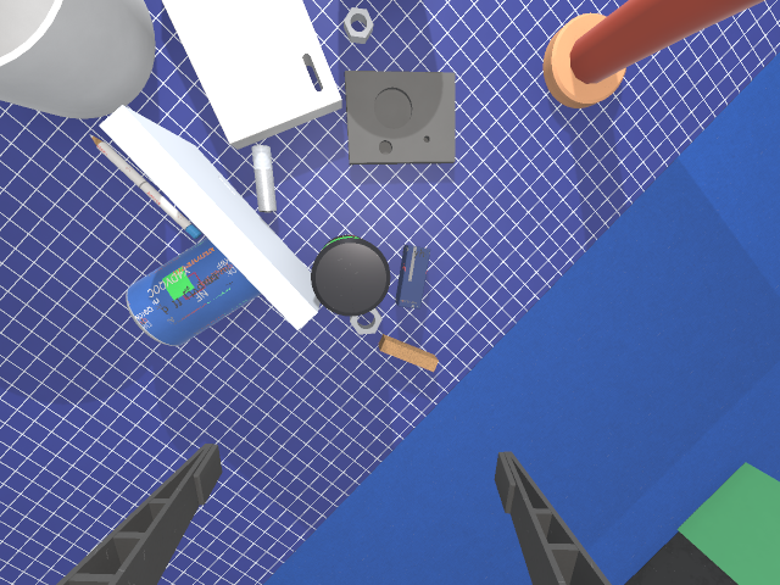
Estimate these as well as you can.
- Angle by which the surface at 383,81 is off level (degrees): 1
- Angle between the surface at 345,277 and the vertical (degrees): 90
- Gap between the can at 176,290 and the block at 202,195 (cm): 0.4
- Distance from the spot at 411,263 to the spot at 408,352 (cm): 10.4
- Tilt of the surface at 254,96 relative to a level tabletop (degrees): 0
